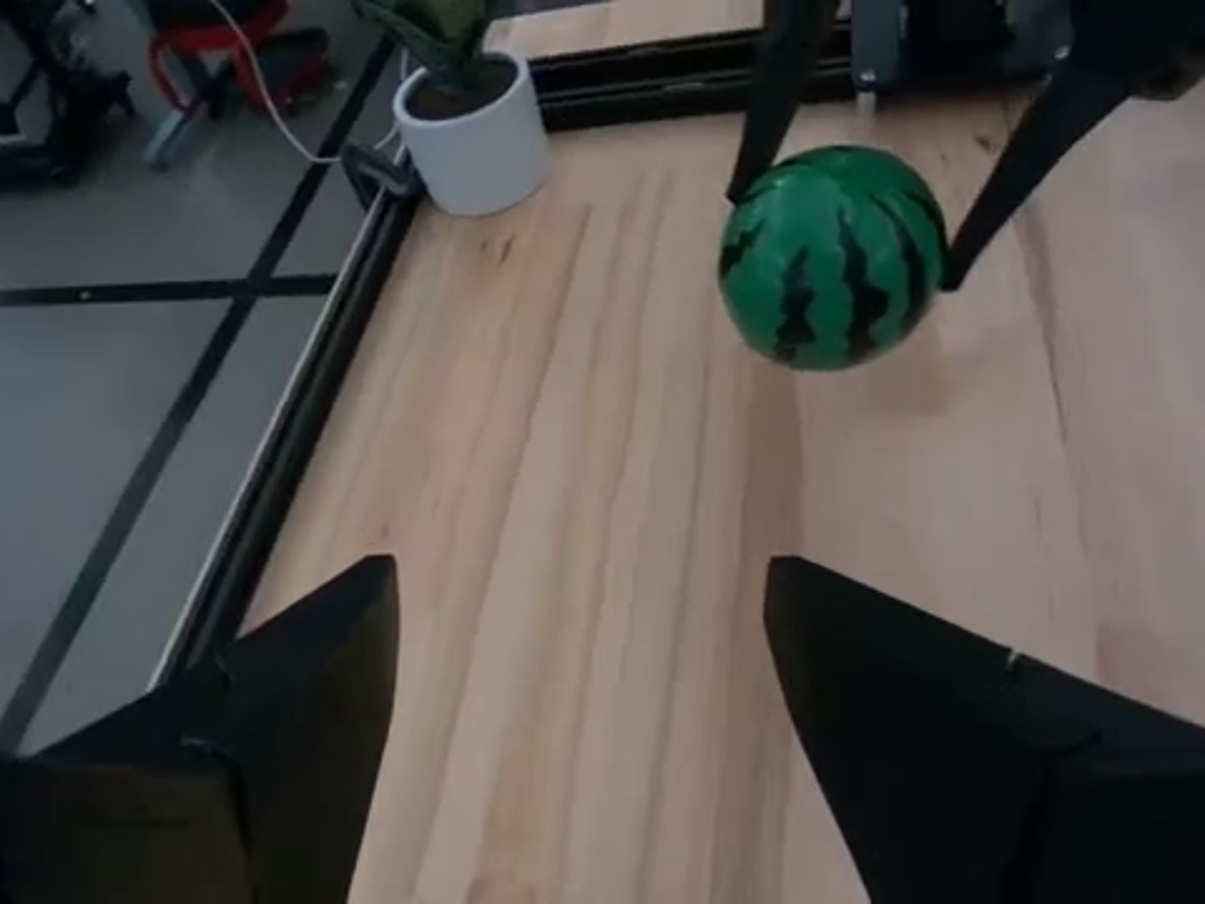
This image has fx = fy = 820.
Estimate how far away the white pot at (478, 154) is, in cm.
55.5
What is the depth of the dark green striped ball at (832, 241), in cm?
20.8
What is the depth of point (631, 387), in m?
0.45
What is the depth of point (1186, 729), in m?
0.06
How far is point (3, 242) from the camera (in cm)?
255.7
